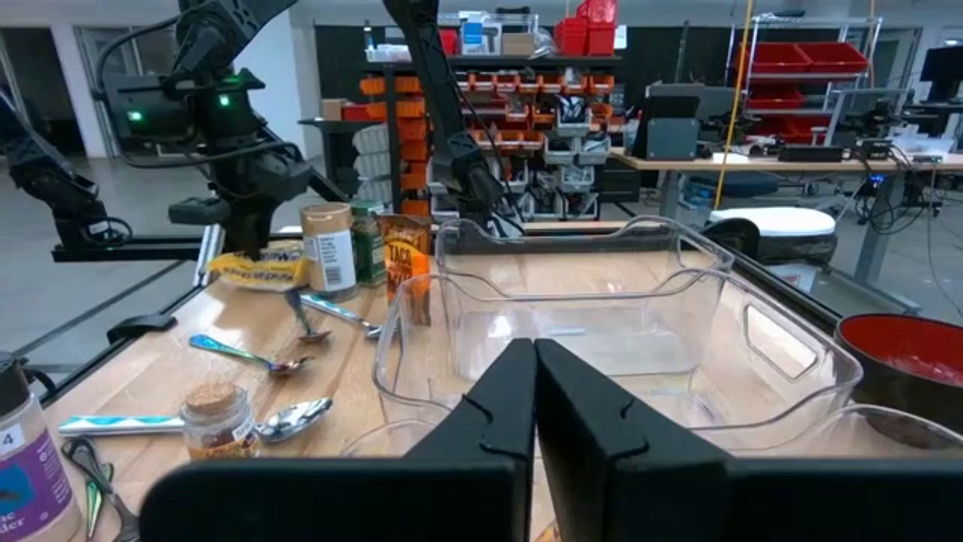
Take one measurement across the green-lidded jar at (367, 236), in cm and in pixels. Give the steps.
Real size ≈ 10.8 cm
Edge pixels: (367, 200), (369, 284)
Size in pixels = √((369 − 367)² + (284 − 200)²) = 84 px
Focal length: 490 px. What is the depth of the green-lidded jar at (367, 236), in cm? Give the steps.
Distance from the camera = focal length × real size ÷ size in pixels = 490 × 10.8 ÷ 84 = 63.0 cm
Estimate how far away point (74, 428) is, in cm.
35.8
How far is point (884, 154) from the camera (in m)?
2.31
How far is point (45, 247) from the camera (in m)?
3.53
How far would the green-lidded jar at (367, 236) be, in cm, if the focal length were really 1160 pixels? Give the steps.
Distance from the camera = focal length × real size ÷ size in pixels = 1160 × 10.8 ÷ 84 = 149.1 cm
